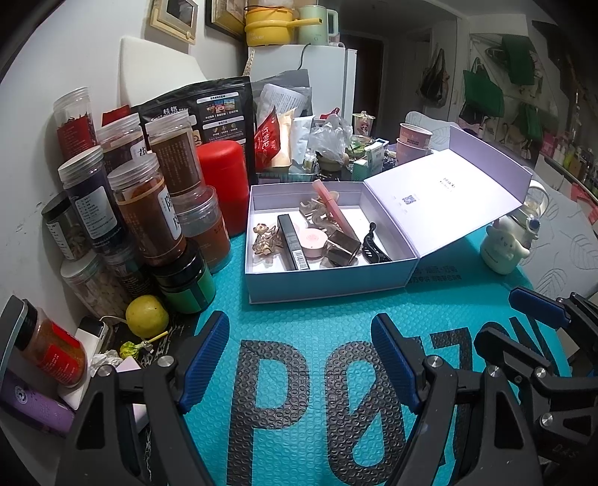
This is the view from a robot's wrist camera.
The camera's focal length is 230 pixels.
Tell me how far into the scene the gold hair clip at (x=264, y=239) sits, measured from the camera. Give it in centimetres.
About 34.0 centimetres.
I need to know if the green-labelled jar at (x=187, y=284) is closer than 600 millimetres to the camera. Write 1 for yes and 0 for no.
1
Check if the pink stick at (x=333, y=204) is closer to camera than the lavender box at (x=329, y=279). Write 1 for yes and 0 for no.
0
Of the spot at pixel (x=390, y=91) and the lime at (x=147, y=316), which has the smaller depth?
Should be the lime at (x=147, y=316).
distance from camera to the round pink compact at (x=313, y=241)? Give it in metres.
Around 0.345 metres.
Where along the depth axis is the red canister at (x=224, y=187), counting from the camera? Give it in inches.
12.9 inches or so.
